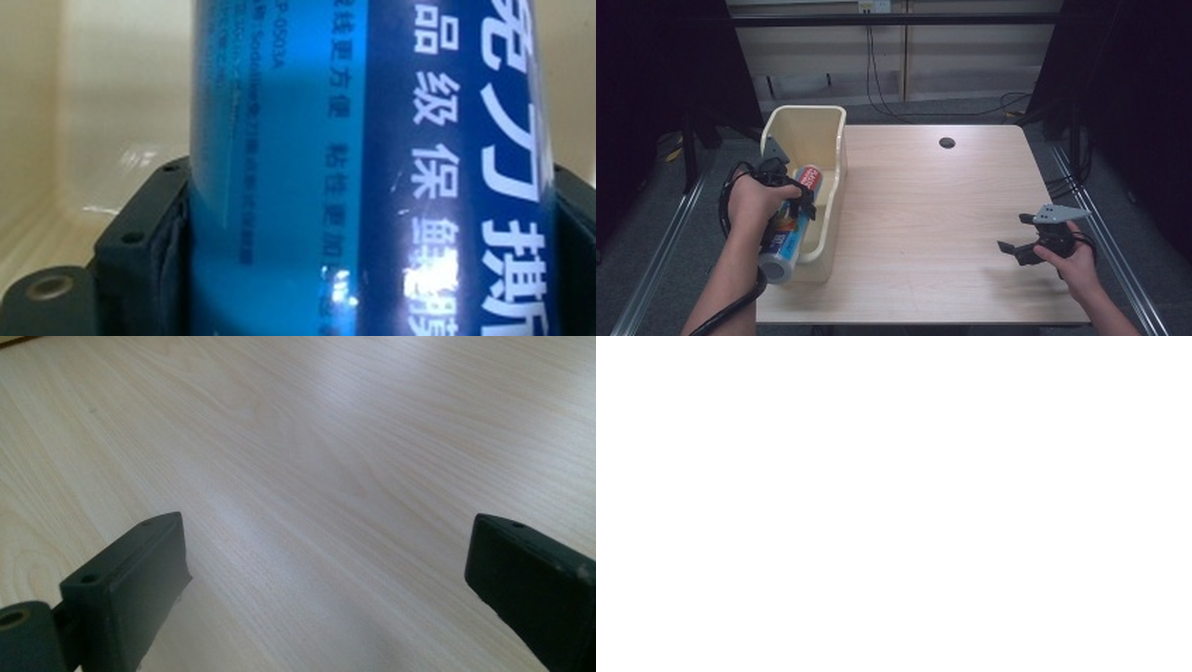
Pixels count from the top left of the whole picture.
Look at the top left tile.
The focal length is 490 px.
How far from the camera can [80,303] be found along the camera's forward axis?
0.205 feet

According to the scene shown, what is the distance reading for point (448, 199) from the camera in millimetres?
62

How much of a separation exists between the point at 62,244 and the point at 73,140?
4.8cm

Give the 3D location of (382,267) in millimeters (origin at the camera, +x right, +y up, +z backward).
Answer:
(10, -12, -60)

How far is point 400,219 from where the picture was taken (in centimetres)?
6.1

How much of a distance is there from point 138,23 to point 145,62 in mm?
17

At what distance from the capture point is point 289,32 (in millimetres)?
64

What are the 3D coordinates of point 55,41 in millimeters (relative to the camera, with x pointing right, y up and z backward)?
(-103, 54, -207)

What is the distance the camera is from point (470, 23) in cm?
6.4

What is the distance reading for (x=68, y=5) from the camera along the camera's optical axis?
20.9cm

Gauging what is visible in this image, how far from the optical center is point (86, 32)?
0.703 ft

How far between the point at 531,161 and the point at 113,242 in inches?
2.36

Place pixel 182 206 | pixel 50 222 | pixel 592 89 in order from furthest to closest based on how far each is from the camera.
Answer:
pixel 50 222 → pixel 592 89 → pixel 182 206

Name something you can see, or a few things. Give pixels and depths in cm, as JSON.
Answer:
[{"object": "blue cylindrical roll", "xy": [371, 158], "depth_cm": 6.1}]

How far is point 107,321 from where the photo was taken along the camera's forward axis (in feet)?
0.226

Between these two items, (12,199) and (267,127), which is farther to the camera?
(12,199)

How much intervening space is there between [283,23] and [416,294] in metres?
0.039

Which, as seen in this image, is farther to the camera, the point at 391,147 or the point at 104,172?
the point at 104,172
